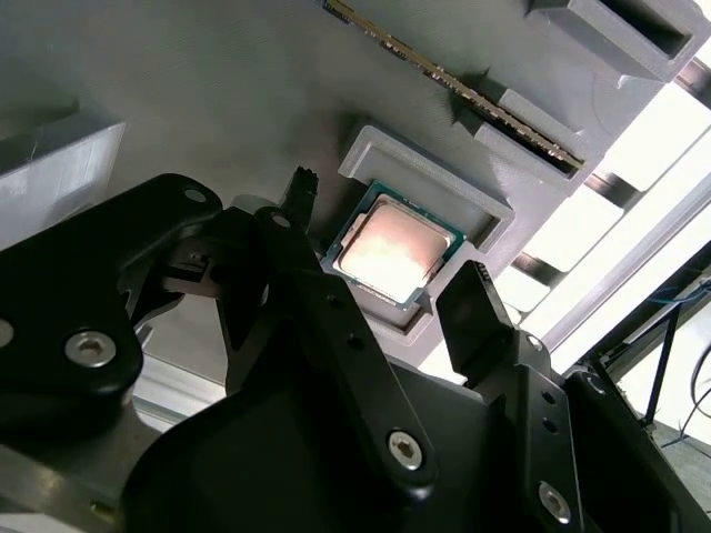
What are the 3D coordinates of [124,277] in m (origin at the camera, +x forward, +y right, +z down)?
(0.078, -0.041, 0.002)

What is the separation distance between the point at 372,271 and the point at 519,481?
0.091 m

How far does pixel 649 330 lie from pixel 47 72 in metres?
1.280

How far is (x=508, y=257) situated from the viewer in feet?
0.537

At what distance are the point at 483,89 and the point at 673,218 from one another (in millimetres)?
93

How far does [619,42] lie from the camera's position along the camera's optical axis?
107 mm

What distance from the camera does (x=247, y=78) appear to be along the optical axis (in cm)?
13.4

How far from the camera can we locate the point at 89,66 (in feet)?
0.439

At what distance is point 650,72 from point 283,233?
0.102 meters

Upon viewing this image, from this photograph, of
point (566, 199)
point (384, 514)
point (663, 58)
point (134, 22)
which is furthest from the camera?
point (566, 199)

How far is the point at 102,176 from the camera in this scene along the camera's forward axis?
0.148 metres

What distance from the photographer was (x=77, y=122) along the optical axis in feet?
0.436

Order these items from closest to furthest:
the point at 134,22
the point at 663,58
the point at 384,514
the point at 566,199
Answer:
the point at 384,514
the point at 663,58
the point at 134,22
the point at 566,199

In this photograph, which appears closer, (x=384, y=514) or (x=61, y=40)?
(x=384, y=514)

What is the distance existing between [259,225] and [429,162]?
58mm

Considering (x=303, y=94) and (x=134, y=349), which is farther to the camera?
(x=303, y=94)

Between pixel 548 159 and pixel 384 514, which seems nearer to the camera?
pixel 384 514

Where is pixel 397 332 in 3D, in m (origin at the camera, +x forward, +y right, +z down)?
(0.167, 0.016, 0.026)

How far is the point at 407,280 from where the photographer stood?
0.154 meters

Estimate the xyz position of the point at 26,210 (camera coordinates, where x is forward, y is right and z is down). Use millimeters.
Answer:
(115, -87, -14)

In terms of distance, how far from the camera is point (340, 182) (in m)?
0.150

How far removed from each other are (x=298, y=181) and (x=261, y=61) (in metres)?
0.037

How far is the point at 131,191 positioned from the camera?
0.095m
